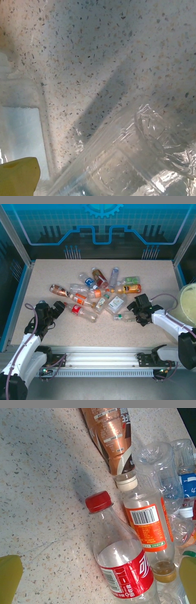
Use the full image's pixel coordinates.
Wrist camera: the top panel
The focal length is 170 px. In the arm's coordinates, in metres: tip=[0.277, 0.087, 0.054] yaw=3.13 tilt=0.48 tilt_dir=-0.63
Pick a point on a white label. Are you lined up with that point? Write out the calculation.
White label: pixel (12, 123)
Where the gripper would land: (142, 138)
Error right in the image ≈ -0.157 m
Error up in the image ≈ -0.006 m, after correcting for the viewing angle (in raw pixels, the point is above the landing spot)
Image right, in the arm's axes = (cos(yaw), sin(yaw)) = (cos(3.13), sin(3.13)) = (-1.000, 0.012)
Image up, in the arm's axes = (-sin(yaw), cos(yaw)) = (-0.012, -1.000)
Move = error right × image right + error up × image up = -0.157 × (-1.000, 0.012) + (-0.006) × (-0.012, -1.000) = (0.157, 0.004) m
Target = tip + move = (0.277, 0.087) + (0.157, 0.004) = (0.434, 0.091) m
Length of the move = √(0.157² + 0.004²) = 0.157 m
Lined up (within 0.02 m)? 0.157 ≥ 0.02, so no
